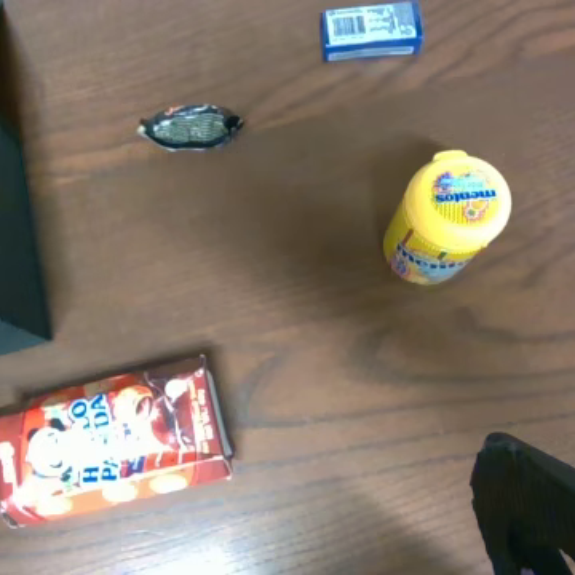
Query: Would you mind estimating how wide the yellow bottle at <452, 214> is? Give it in cm. Digits only.
Result: 5.4
Query: How long do you think the yellow bottle at <452, 214> is? Give it in cm. Digits only.
Result: 9.3
Query: Can you tell how far the yellow bottle at <452, 214> is from the camera? Give it in cm. Digits only.
Result: 28.5
